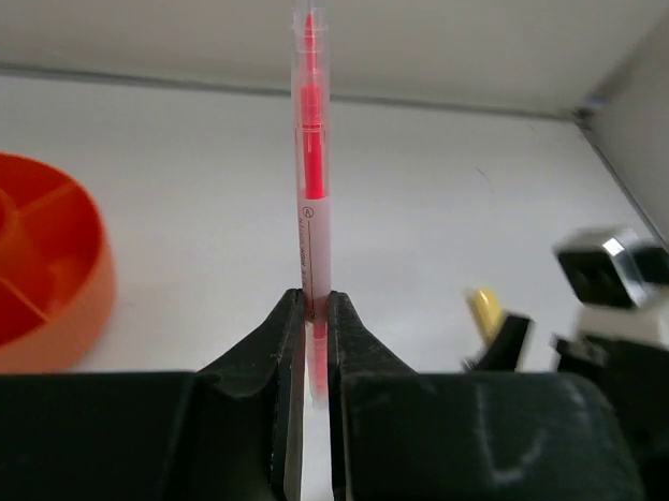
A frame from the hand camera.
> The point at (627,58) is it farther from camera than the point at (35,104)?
yes
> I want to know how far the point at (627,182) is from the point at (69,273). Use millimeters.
825
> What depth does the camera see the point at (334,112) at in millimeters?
555
